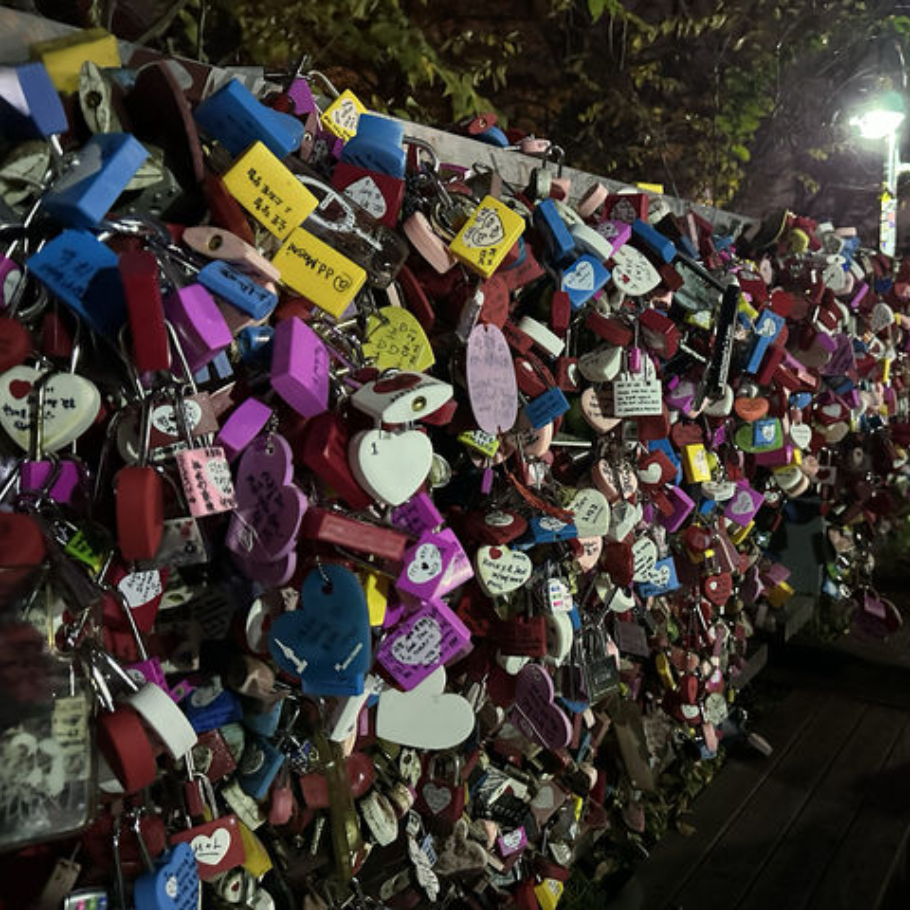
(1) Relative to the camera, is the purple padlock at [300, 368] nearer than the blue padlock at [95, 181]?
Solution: No.
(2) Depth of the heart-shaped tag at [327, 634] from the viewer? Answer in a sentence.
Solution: The heart-shaped tag at [327, 634] has a depth from the camera of 48.9 centimeters.
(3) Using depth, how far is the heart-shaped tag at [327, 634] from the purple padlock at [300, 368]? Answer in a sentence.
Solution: The vector from the heart-shaped tag at [327, 634] to the purple padlock at [300, 368] has a length of 14.5 centimeters.
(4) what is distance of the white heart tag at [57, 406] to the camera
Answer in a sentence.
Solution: In this image, the depth of the white heart tag at [57, 406] is roughly 42.0 centimeters.
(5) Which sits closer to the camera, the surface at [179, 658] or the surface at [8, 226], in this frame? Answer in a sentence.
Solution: Checking the surface at [179, 658] against the surface at [8, 226], the one with less depth is the surface at [8, 226].
